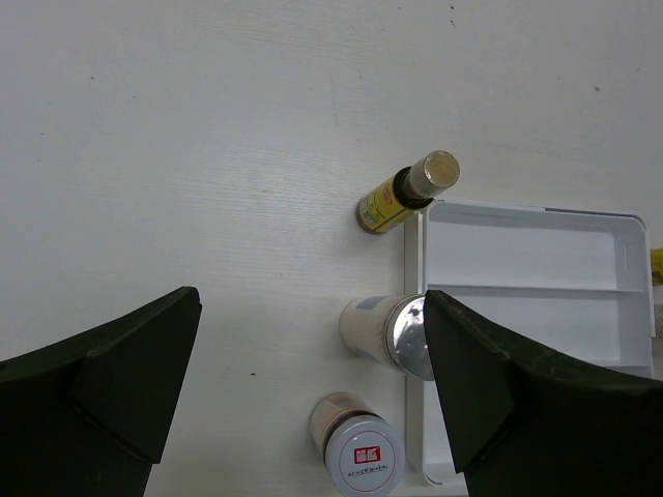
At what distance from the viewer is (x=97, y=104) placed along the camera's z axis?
0.390 meters

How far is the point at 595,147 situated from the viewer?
0.496m

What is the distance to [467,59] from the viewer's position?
475mm

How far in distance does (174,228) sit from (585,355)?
0.465 meters

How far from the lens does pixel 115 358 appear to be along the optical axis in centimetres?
9.3

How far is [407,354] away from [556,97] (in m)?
0.413

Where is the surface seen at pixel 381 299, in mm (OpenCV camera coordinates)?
(47, 39, 332)

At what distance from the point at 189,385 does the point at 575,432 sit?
371mm

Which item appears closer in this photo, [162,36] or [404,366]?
[404,366]

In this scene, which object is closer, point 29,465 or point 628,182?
point 29,465

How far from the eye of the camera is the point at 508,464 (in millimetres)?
79

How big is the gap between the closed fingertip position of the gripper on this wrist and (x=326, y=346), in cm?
26.7

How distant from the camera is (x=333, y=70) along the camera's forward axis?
44.1cm

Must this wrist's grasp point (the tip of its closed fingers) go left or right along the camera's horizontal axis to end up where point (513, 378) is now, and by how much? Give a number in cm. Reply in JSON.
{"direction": "right", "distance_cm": 4.1}

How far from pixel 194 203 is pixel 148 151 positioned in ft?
0.220

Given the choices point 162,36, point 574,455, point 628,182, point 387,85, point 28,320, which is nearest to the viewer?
point 574,455

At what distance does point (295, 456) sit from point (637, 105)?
0.590m

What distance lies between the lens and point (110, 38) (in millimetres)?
400

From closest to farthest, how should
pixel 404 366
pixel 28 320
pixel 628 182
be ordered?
pixel 404 366 < pixel 28 320 < pixel 628 182

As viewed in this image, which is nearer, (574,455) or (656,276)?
(574,455)

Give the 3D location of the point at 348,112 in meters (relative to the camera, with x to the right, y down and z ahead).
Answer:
(0.027, -0.151, 0.439)

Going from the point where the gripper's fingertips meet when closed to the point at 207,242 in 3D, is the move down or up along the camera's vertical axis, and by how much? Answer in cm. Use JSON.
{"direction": "up", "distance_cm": 2.6}

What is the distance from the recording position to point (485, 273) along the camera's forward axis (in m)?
0.439

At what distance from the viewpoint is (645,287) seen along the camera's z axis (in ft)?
1.442

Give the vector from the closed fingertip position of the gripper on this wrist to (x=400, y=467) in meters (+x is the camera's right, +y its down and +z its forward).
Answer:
(0.064, 0.149, 0.161)

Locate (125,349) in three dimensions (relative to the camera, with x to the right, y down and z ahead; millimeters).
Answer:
(-48, 23, 97)

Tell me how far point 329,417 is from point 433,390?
5.14 inches
